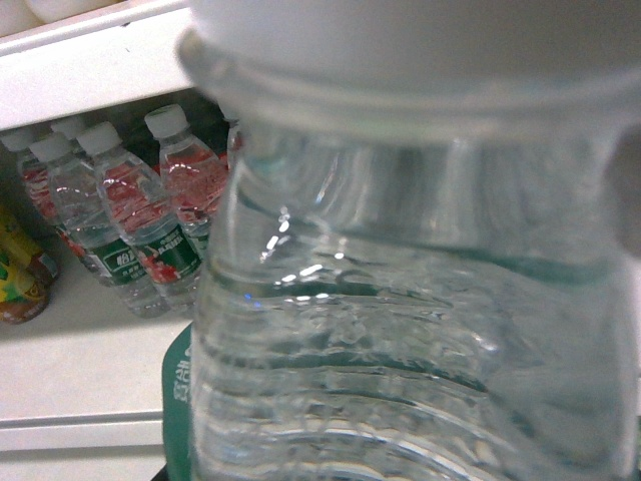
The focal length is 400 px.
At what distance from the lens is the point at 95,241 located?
1.361 feet

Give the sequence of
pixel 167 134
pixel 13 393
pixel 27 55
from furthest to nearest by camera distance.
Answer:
pixel 13 393
pixel 167 134
pixel 27 55

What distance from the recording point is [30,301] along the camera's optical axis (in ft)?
1.77

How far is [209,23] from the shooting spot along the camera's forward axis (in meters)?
0.22

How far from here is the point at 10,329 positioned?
0.55 metres

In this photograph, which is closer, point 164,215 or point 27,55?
point 27,55

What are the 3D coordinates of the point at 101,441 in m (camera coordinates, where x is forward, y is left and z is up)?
(0.399, 0.229, -0.194)

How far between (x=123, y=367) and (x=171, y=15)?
15.30 inches

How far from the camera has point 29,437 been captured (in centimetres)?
41.2

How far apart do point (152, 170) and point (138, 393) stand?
0.23m

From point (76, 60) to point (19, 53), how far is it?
0.03 metres

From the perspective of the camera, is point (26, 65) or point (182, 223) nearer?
point (26, 65)

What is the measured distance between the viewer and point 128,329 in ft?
1.59

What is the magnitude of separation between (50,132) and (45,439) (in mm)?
312

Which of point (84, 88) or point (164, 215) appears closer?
point (84, 88)

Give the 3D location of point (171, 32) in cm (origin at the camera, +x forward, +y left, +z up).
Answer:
(17.1, 6.8, 9.4)

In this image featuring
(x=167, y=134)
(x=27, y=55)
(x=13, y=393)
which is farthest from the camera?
(x=13, y=393)

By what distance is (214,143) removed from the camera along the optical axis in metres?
0.38

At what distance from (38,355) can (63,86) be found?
0.43 metres

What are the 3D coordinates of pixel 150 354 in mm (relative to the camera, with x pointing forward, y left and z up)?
(441, 198, -117)

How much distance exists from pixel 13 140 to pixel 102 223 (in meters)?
0.15

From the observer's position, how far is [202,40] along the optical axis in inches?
8.06

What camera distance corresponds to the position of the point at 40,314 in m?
0.56
